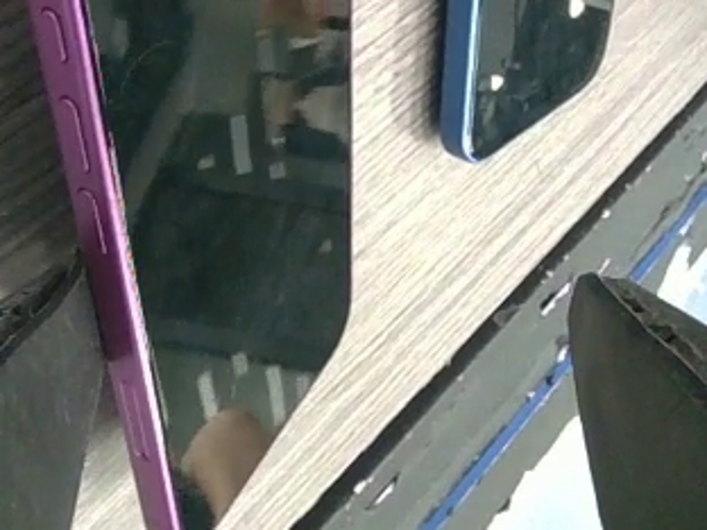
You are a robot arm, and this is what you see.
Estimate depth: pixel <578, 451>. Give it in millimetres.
452 millimetres.

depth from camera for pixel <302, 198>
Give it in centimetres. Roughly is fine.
It's 18 centimetres away.

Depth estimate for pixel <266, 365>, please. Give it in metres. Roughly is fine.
It's roughly 0.19 metres from the lens.

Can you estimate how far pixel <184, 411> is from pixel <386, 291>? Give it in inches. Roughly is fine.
Roughly 4 inches.

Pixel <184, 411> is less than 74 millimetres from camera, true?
no

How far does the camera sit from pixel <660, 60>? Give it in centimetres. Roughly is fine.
Depth: 33 centimetres.

